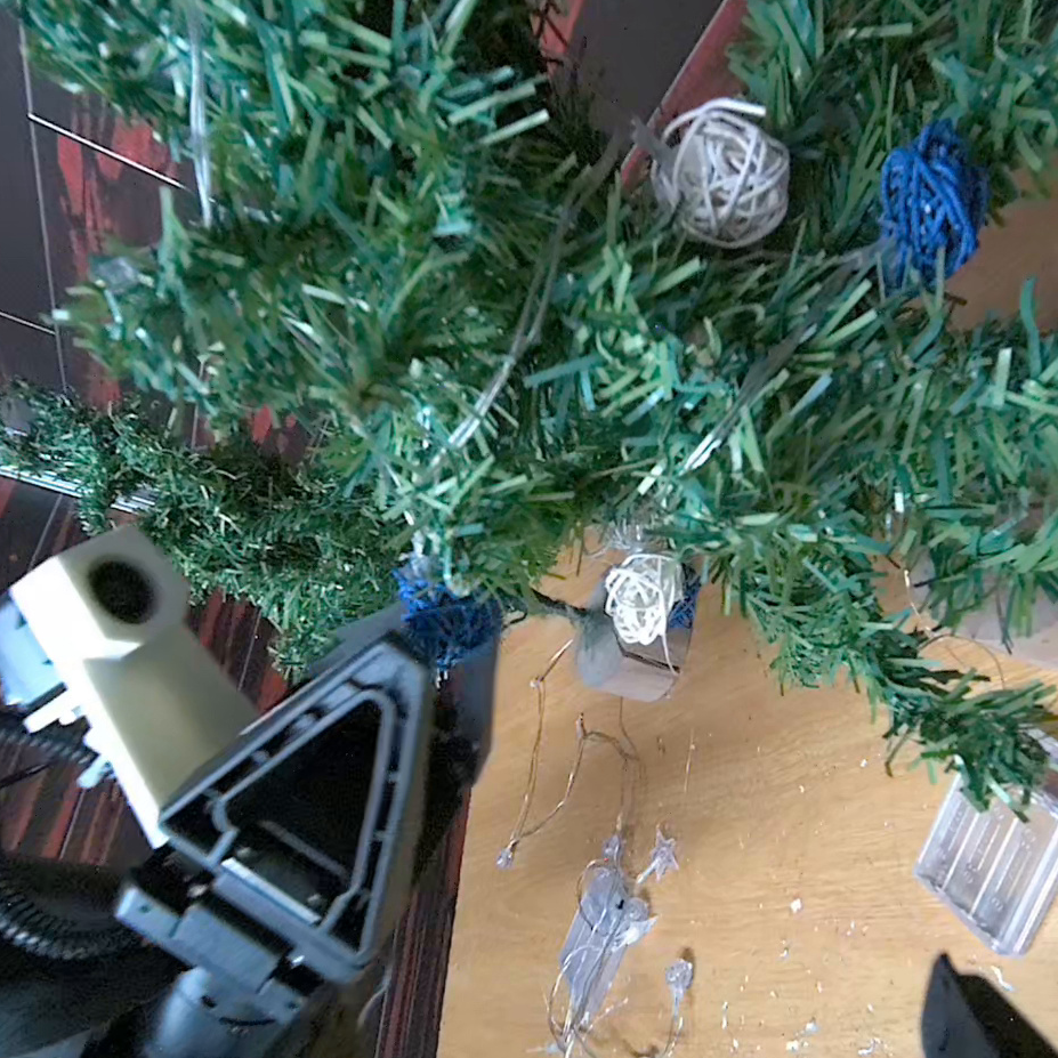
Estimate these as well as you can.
(1) How wide should I open the fingers to get around the blue woven ball at pixel (x=935, y=188)?
Options: 44 mm | 22 mm
Solution: 22 mm
